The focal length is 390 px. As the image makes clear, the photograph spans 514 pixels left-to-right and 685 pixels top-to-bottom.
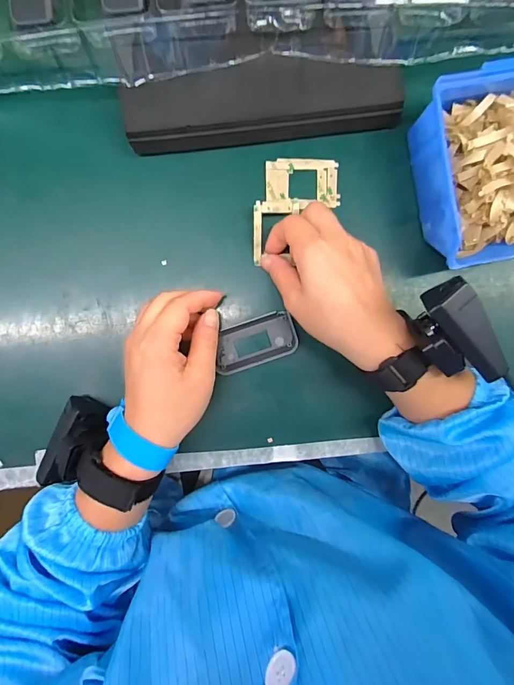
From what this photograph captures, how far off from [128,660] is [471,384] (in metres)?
0.281

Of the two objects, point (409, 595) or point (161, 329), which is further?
point (161, 329)

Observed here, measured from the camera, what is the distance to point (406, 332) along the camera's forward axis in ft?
0.912

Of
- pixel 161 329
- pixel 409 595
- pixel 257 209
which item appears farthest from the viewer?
pixel 257 209

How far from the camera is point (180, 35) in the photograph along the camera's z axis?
0.283 m

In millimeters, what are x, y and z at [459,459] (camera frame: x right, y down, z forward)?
(148, 86, 283)

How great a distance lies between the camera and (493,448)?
26.7 cm

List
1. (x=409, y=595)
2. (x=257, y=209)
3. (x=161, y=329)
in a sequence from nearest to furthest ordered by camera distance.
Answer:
(x=409, y=595)
(x=161, y=329)
(x=257, y=209)

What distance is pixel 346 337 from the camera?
0.272 meters

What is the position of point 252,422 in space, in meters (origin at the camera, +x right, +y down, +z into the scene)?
(-0.004, 0.070, 0.340)

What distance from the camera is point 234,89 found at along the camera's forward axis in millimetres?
299

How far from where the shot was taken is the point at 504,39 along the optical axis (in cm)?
31.3

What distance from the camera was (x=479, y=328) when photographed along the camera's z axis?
24.7 cm

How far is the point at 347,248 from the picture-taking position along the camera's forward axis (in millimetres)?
278

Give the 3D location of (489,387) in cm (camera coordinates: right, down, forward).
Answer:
(17.3, 3.4, 28.7)

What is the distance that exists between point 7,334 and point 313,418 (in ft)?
0.902

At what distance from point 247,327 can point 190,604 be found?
0.202m

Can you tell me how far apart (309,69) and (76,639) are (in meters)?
0.451

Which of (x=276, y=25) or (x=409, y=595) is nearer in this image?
(x=409, y=595)

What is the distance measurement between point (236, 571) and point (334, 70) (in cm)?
36.6

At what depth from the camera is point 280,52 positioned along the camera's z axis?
0.301m

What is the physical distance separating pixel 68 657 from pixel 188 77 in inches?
16.75
